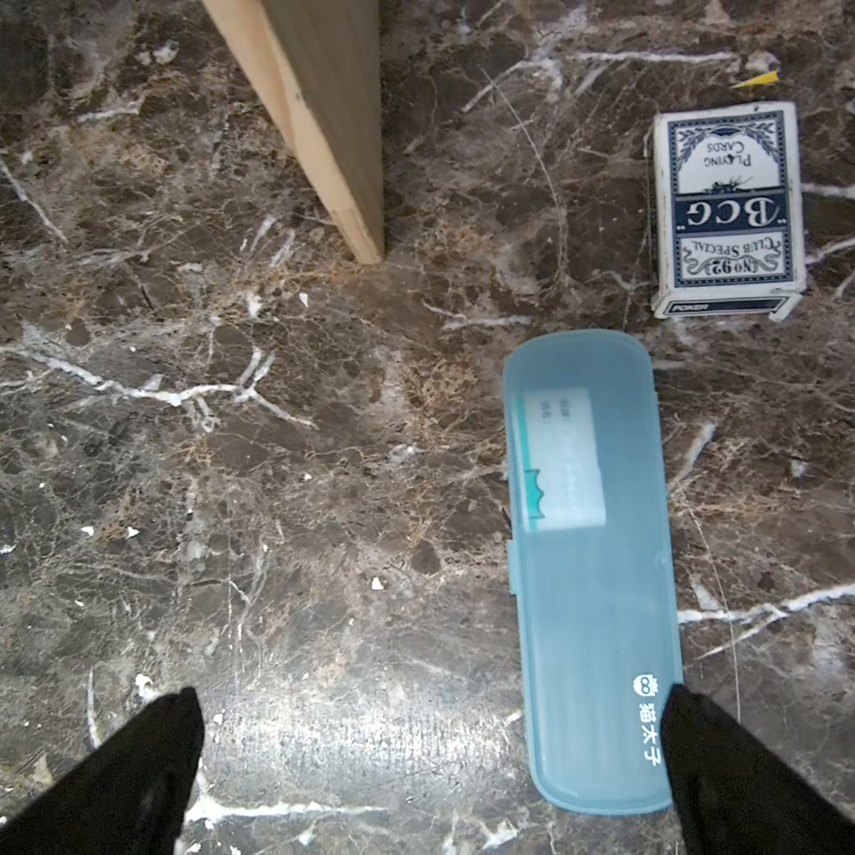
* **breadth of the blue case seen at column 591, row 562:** 7.8 centimeters
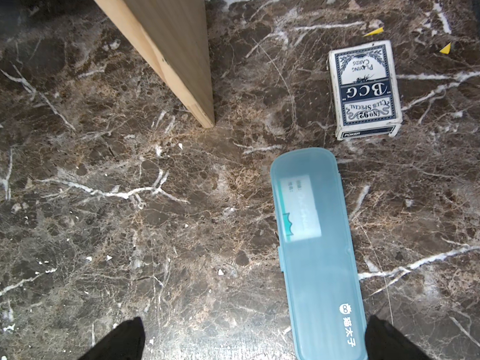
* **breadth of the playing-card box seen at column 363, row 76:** 6.7 centimeters
